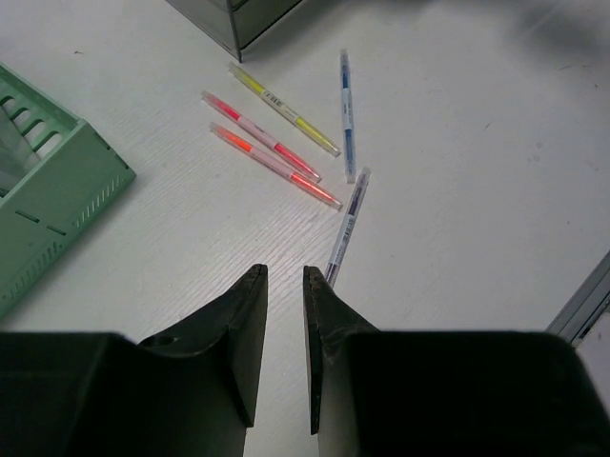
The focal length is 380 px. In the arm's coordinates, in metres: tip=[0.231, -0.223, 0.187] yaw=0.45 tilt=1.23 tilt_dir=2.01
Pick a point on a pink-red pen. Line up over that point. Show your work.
Pink-red pen: at (242, 121)
Where the gripper would land: (289, 322)
Error right in the picture ≈ -0.049 m
Error up in the picture ≈ 0.193 m
Picture right, in the arm's axes = (cos(yaw), sin(yaw)) = (cos(0.45), sin(0.45)) = (0.900, 0.435)
Picture up, in the arm's axes = (-sin(yaw), cos(yaw)) = (-0.435, 0.900)
Move = error right × picture right + error up × picture up = -0.049 × (0.900, 0.435) + 0.193 × (-0.435, 0.900) = (-0.128, 0.152) m
Target = tip + move = (0.231, -0.223) + (-0.128, 0.152) = (0.103, -0.071) m
Length of the move = √((-0.128)² + 0.152²) = 0.199 m
Lined up before moving (within 0.02 m)? 0.199 ≥ 0.02, so no
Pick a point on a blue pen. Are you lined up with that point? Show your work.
Blue pen: at (346, 90)
Where the gripper would land: (289, 322)
Error right in the picture ≈ 0.055 m
Error up in the picture ≈ 0.230 m
Picture right, in the arm's axes = (cos(yaw), sin(yaw)) = (cos(0.45), sin(0.45)) = (0.900, 0.435)
Picture up, in the arm's axes = (-sin(yaw), cos(yaw)) = (-0.435, 0.900)
Move = error right × picture right + error up × picture up = 0.055 × (0.900, 0.435) + 0.230 × (-0.435, 0.900) = (-0.051, 0.231) m
Target = tip + move = (0.231, -0.223) + (-0.051, 0.231) = (0.180, 0.008) m
Length of the move = √((-0.051)² + 0.231²) = 0.237 m
Lined up (within 0.02 m)? 0.237 ≥ 0.02, so no
